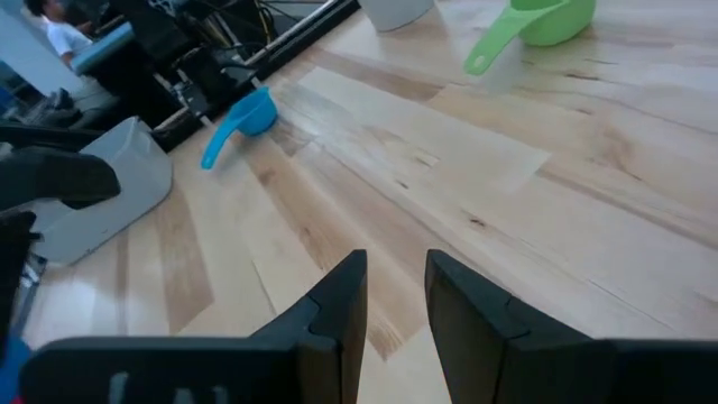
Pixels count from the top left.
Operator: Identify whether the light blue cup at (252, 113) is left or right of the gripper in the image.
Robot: left
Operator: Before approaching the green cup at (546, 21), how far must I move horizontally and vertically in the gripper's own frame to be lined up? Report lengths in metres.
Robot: 0.145 m right and 0.095 m up
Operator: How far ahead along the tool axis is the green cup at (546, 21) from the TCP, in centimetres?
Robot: 24.8 cm
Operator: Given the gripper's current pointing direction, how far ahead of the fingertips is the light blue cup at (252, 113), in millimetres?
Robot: 385 mm
